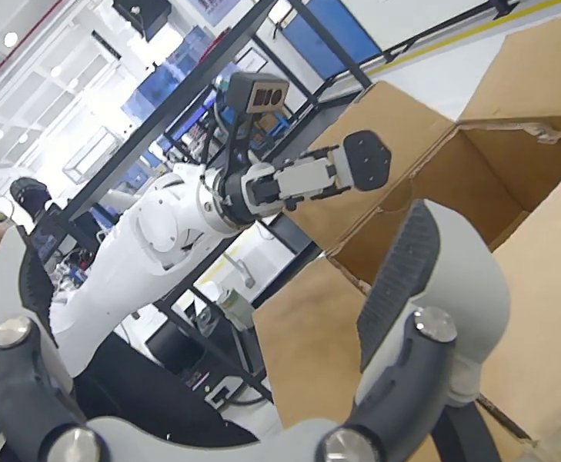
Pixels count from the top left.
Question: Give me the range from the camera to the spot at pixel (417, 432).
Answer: 7 cm.

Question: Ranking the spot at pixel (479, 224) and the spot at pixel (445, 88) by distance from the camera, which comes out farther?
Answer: The spot at pixel (445, 88).

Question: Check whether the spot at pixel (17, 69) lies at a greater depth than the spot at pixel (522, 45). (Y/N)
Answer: Y.

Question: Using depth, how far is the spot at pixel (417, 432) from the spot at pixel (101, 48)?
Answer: 589 cm.

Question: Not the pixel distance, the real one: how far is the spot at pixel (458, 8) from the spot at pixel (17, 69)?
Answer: 510 cm.

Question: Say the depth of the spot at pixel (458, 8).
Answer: 264 cm.

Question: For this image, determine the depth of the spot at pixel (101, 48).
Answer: 471 cm.

